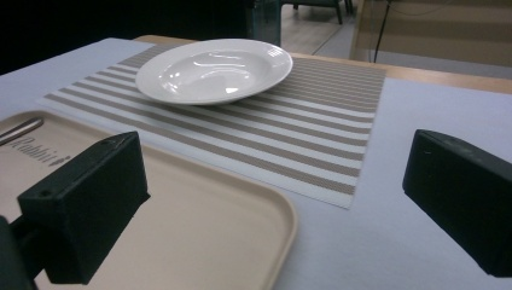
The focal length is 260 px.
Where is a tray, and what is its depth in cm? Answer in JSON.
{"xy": [207, 238], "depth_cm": 19.4}
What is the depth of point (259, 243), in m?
0.19
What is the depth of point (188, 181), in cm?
23.9
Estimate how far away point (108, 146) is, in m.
0.07
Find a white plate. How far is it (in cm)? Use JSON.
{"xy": [211, 71], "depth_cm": 41.4}
